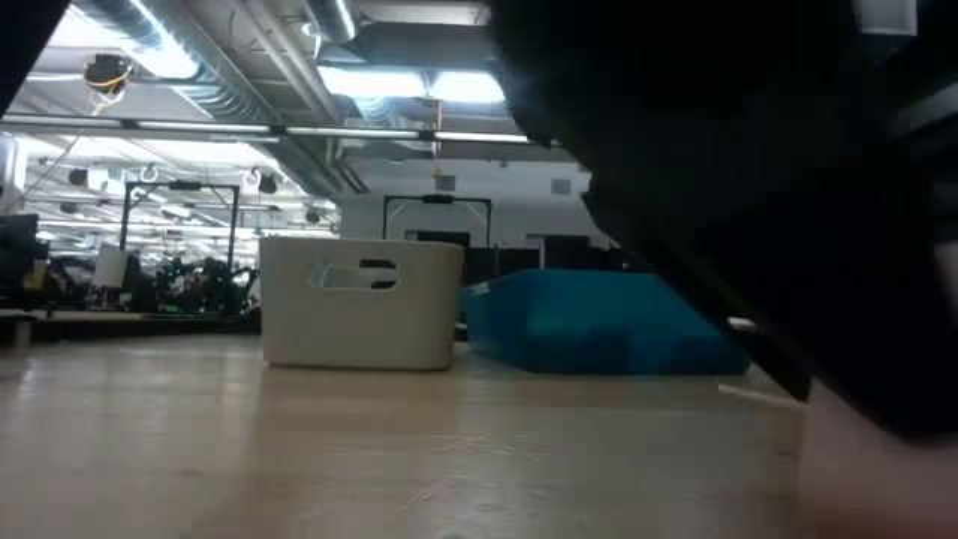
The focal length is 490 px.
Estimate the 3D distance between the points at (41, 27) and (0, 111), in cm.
7.5
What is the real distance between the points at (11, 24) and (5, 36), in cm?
1.0
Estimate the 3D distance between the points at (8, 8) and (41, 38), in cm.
2.3
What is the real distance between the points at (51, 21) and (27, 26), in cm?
1.4
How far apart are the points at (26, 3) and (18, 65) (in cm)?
4.6
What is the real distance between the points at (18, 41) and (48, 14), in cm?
2.8
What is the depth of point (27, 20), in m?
0.316
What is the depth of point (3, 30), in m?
0.314
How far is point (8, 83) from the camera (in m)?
0.337
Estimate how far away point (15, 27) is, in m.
0.316
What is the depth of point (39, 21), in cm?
32.0
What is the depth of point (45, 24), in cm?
32.3
